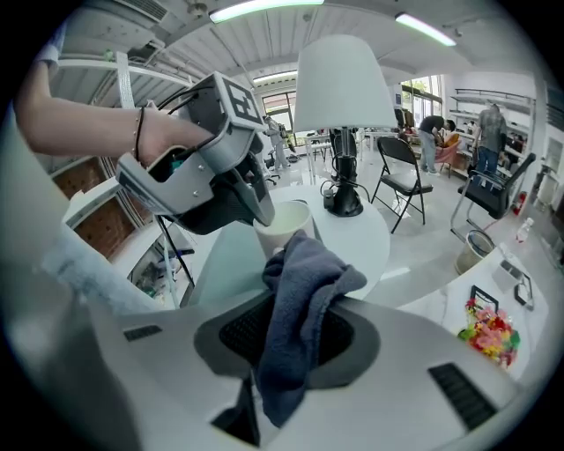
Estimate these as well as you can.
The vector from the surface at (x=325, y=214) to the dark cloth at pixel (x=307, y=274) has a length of 26 cm.
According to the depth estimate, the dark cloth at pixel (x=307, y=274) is 8 cm from the camera.
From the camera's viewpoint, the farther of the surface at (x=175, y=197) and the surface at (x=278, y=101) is the surface at (x=278, y=101).
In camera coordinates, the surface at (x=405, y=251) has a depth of 84 cm.
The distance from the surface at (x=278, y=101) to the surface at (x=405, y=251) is 542 cm.
